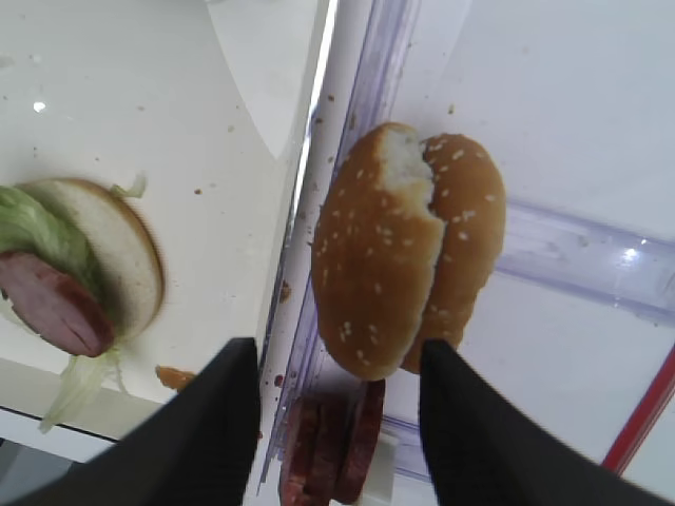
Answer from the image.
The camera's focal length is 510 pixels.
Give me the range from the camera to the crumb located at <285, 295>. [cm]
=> 25.4
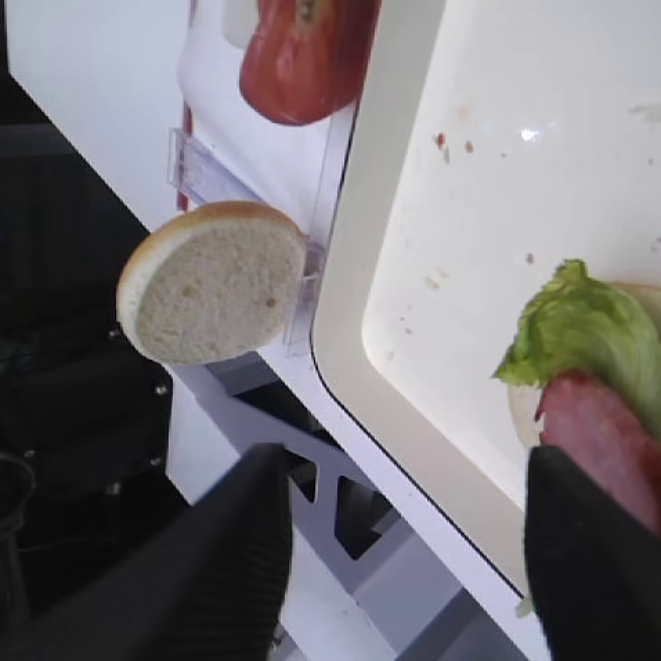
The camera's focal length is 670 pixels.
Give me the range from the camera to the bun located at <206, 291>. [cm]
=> 31.4
